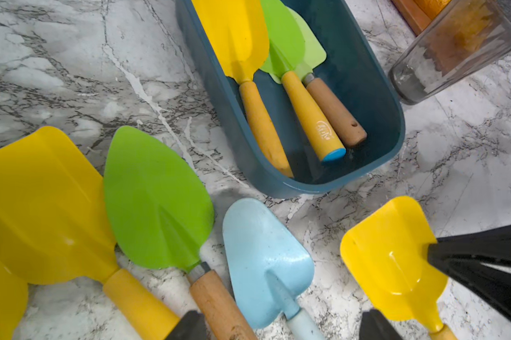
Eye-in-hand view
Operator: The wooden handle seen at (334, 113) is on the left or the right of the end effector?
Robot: Right.
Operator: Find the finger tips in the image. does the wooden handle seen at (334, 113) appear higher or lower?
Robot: Higher.
